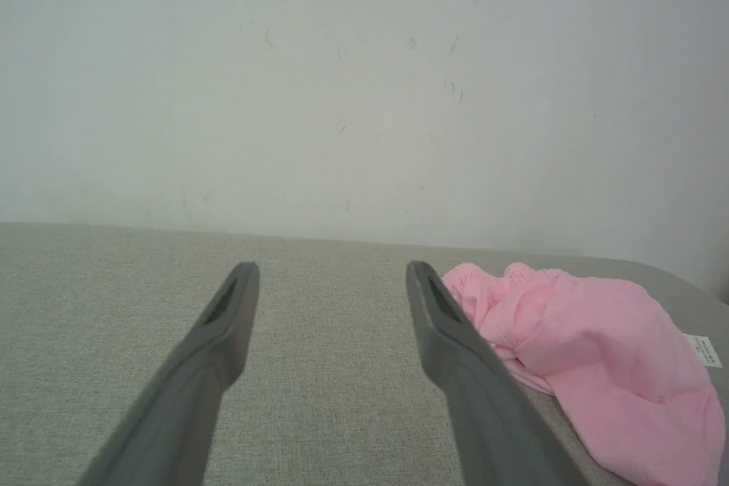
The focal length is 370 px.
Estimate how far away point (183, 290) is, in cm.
34.0
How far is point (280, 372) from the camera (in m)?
0.269
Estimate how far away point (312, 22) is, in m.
0.505
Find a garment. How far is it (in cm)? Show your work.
Location: (586, 339)
Endpoints: (559, 401), (658, 304)
Apparent size = √((658 - 559)² + (401 - 304)²) = 139 px
Real size ≈ 10.4 cm
Distance = focal length · real size / apparent size = 370 · 10.4 / 139 = 27.7 cm
